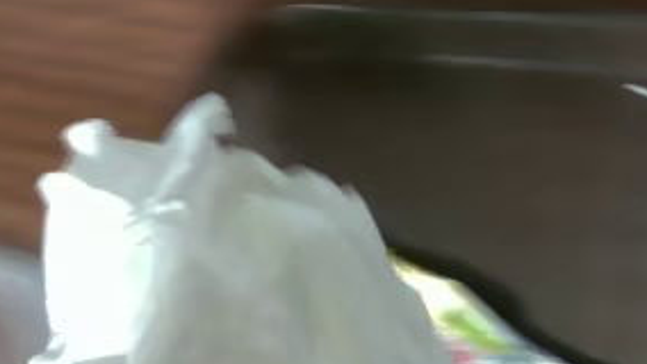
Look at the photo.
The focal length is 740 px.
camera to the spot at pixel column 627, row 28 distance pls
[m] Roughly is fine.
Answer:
0.25m.
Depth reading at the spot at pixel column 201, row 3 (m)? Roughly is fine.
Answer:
0.26m.
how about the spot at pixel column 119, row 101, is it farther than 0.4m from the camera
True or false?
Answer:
False.
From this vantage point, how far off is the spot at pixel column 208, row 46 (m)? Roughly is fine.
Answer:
0.26m.
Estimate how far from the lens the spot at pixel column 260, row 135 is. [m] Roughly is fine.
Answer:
0.25m.
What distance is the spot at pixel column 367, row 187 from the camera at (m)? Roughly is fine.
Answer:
0.25m.
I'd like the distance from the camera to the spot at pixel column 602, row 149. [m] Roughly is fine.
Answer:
0.24m.
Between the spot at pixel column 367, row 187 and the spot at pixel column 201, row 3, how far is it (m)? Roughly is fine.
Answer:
0.09m.
